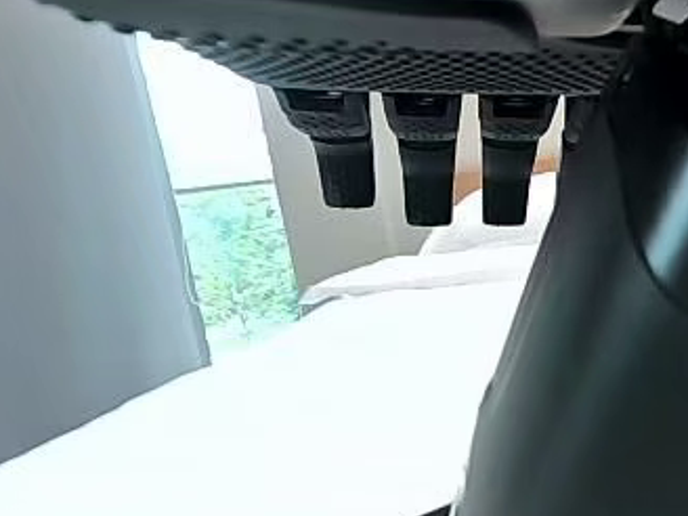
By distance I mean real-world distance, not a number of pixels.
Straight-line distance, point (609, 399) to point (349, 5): 5 cm.
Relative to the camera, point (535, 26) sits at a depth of 6 cm.
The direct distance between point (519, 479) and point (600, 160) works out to 4 cm.
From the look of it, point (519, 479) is 8 cm from the camera.
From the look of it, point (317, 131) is 14 cm from the camera.
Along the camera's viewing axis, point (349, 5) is 6 cm out.
